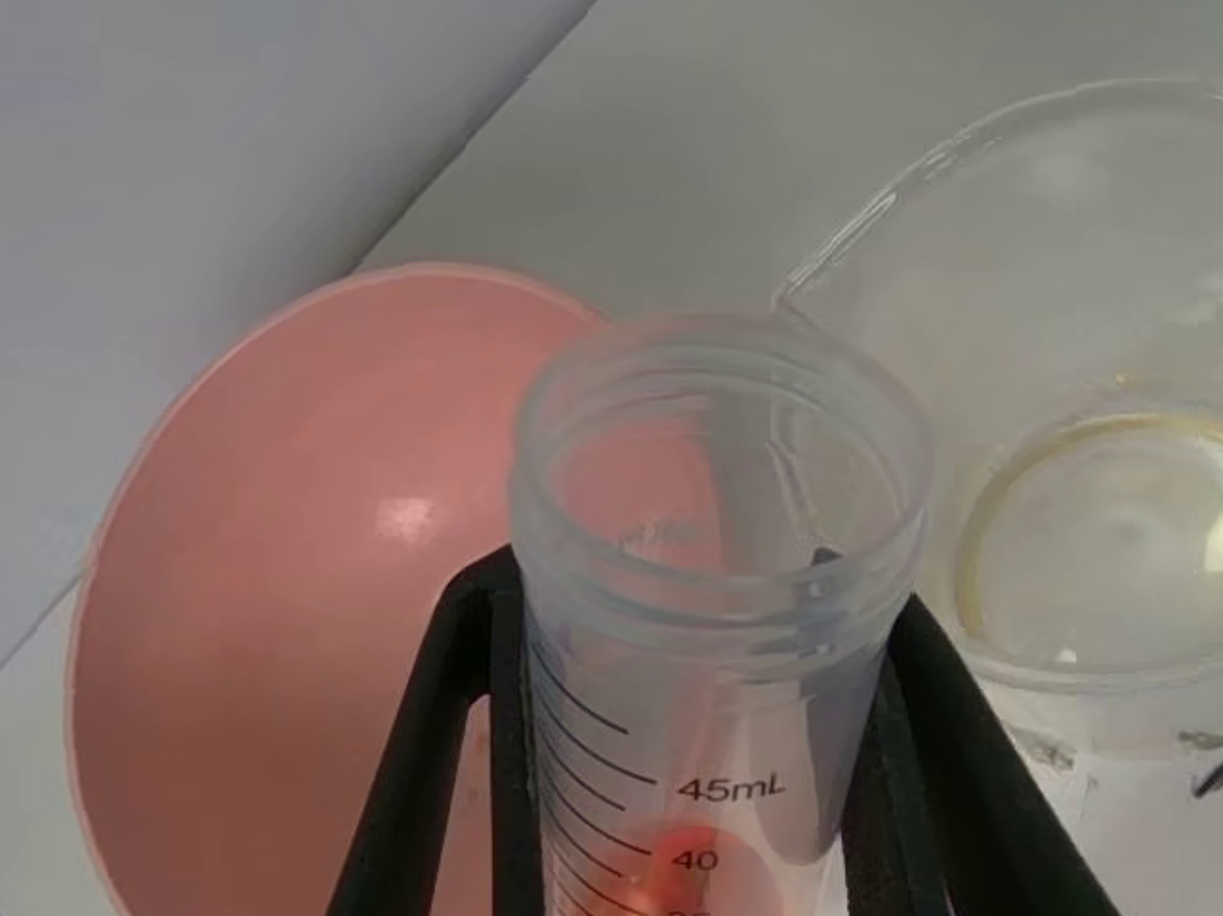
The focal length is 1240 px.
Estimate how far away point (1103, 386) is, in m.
0.249
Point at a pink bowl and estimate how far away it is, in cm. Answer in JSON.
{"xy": [304, 516], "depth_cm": 29.2}
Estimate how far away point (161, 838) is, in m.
0.261
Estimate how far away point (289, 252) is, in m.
0.336
